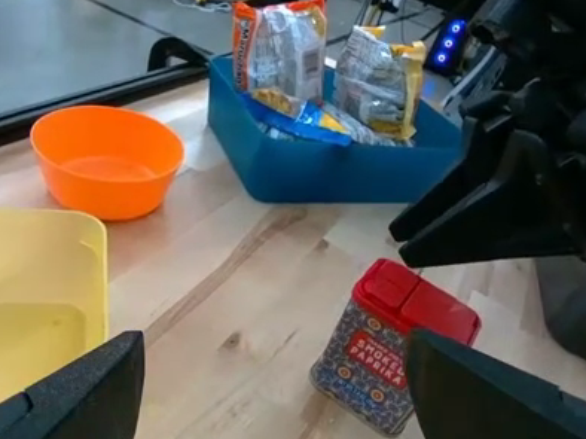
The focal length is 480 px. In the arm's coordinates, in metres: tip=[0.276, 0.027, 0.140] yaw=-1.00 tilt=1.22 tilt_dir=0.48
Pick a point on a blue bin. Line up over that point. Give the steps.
Blue bin: at (290, 170)
Where the gripper would land: below the image
Gap right in the image: about 0.069 m
Gap up in the image: about 0.310 m
Image right, in the arm's axes = (cos(yaw), sin(yaw)) = (cos(-1.00), sin(-1.00)) = (0.540, -0.841)
Image up, in the arm's axes = (-sin(yaw), cos(yaw)) = (0.841, 0.540)
Move = gap right * image right + gap up * image up = 0.069 * (0.540, -0.841) + 0.310 * (0.841, 0.540) = (0.298, 0.109) m
Goal = tip + move = (0.276, 0.027) + (0.298, 0.109) = (0.574, 0.136) m
Length of the move = sqrt(0.298^2 + 0.109^2) = 0.317 m
Lined up to begin with (within 0.02 m)? 0.317 >= 0.02, so no
